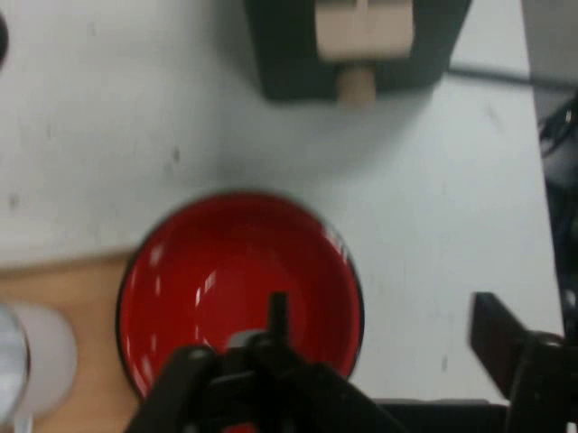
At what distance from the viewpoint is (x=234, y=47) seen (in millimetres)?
439

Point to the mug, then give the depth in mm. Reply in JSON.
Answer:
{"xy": [37, 361], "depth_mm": 336}

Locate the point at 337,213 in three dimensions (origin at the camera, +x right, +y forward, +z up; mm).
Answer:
(36, 409, 2)

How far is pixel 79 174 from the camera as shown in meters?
0.43

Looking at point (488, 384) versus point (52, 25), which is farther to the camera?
point (52, 25)

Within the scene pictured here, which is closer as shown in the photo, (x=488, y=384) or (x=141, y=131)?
(x=488, y=384)

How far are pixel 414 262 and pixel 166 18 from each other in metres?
0.28

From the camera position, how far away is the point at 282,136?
16.64 inches

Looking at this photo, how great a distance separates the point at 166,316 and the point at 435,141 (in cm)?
23.5

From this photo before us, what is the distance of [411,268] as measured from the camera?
39.8 centimetres

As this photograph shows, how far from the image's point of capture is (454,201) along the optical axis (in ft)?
1.32

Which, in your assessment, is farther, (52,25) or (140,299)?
(52,25)

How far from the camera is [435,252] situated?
399 millimetres

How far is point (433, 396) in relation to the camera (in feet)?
1.26

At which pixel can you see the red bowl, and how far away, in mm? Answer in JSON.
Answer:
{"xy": [227, 262], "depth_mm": 393}

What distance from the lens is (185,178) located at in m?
0.42

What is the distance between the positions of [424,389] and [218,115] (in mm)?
254

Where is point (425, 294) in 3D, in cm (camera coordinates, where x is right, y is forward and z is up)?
(9.8, 39.4, -5.7)

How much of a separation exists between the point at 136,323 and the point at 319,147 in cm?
18.4
